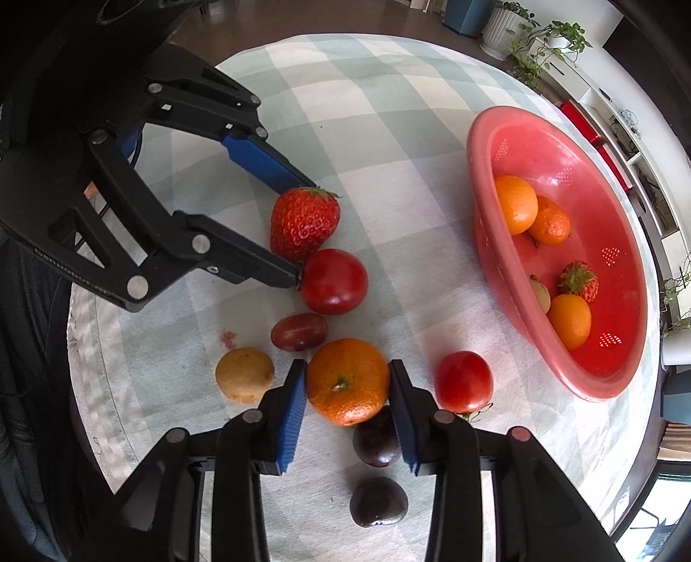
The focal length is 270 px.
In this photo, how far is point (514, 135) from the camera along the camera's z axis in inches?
4.80

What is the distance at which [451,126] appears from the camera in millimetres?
183

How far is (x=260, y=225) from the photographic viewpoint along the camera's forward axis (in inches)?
5.48

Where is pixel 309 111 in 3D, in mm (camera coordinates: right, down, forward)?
(-29, -146, 166)

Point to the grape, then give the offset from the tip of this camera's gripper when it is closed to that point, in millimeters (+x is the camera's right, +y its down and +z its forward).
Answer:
(299, 332), offset (-22, -22, -13)

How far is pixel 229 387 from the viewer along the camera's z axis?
0.104 m

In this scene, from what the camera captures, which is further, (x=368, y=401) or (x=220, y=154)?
(x=220, y=154)

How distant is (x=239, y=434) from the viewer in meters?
0.062

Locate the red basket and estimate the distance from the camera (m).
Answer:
[562, 372], 0.080 m

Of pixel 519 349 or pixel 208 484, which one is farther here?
pixel 519 349

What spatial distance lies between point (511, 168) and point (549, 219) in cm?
4.5

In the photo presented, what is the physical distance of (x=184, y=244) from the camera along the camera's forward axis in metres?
0.065

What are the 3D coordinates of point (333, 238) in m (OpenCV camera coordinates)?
(-0.007, -0.033, 0.142)

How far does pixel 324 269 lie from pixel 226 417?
0.287 ft

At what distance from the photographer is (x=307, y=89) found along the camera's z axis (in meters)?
0.173

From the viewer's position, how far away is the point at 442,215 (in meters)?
0.156

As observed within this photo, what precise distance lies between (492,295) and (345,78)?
224 millimetres

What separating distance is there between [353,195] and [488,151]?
0.272 feet
